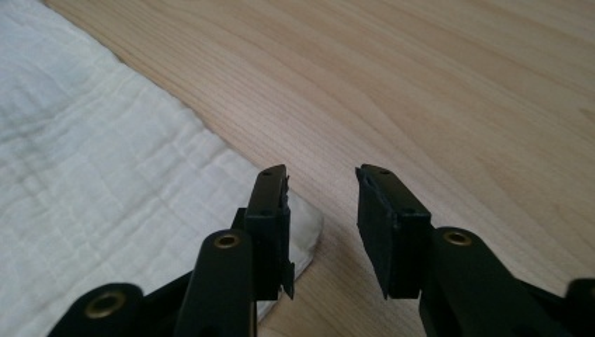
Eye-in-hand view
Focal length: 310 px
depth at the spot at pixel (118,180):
6 in
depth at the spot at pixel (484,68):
6 in
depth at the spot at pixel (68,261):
5 in
